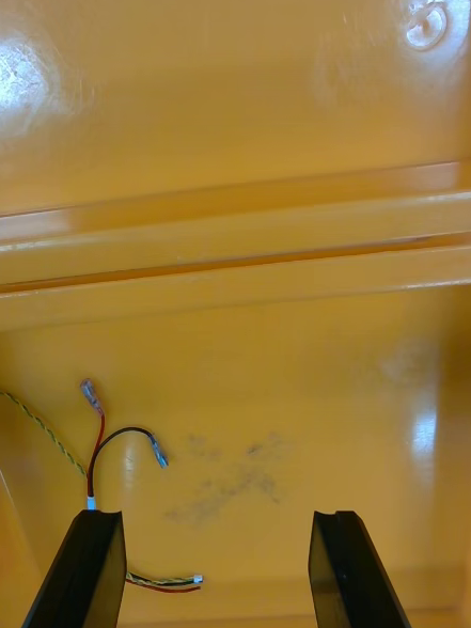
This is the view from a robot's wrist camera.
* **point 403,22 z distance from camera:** 17.9 cm
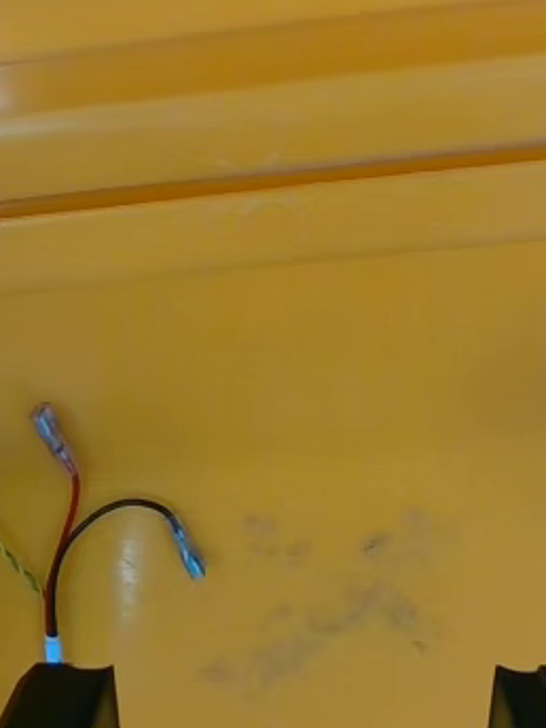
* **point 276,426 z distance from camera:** 24.3 cm
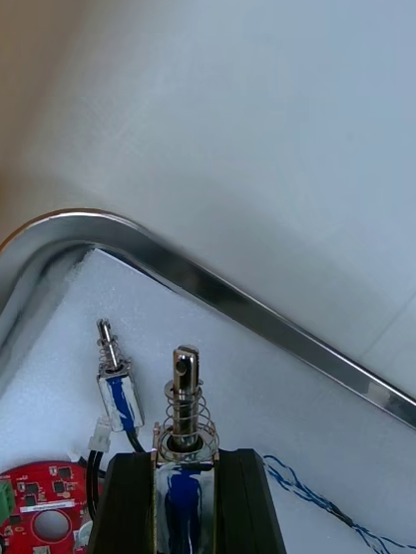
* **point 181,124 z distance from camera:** 15.9 cm
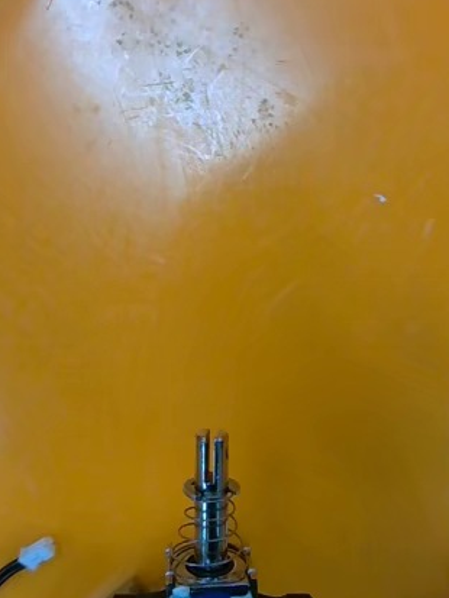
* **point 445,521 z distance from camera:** 14.3 cm
